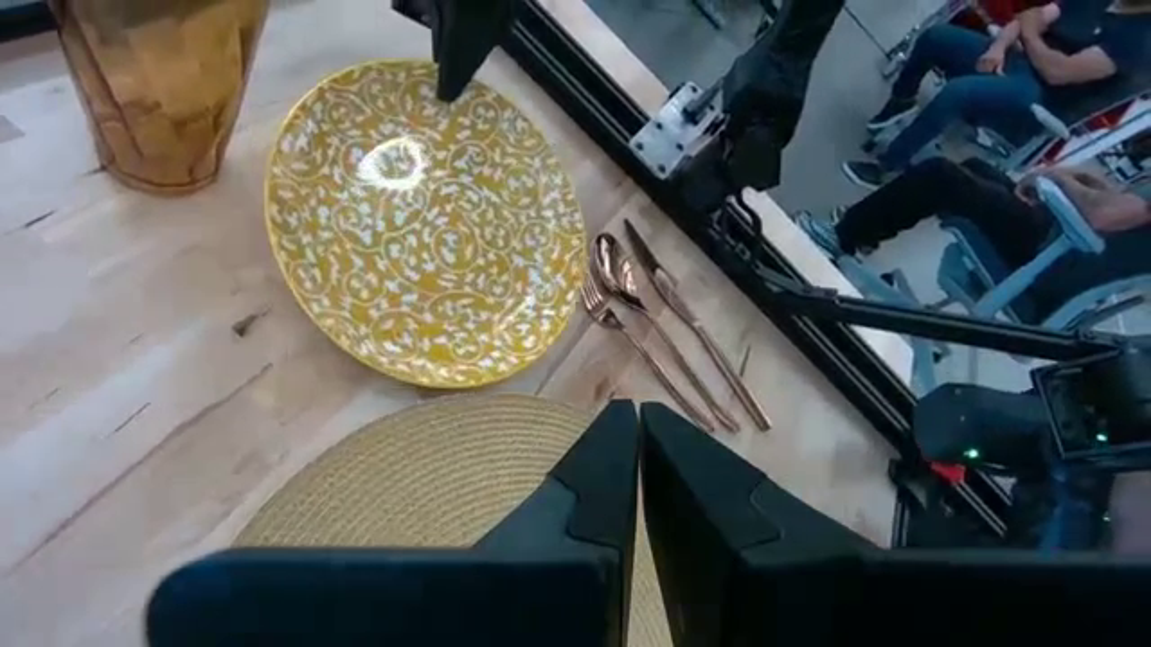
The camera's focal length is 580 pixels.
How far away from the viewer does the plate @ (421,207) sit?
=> About 41.1 centimeters from the camera.
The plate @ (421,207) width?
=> Close to 22.2 centimeters.
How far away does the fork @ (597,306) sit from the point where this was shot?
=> About 48.3 centimeters.
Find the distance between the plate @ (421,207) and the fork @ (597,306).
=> They're about 16.0 centimeters apart.
